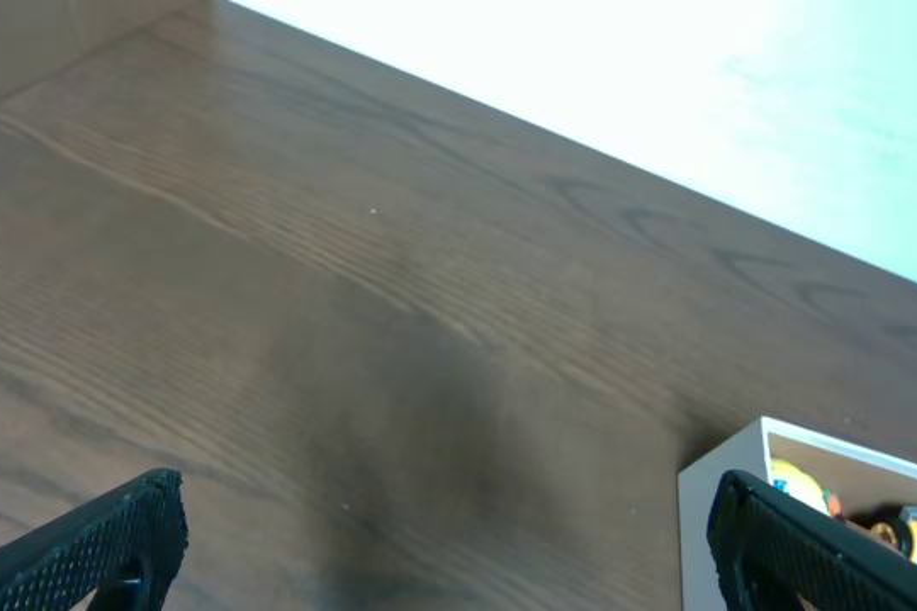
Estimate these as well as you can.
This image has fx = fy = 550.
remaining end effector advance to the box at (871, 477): 20.1 cm.
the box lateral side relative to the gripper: Right.
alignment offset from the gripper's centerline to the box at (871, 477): 28.2 cm right / 18.6 cm down.
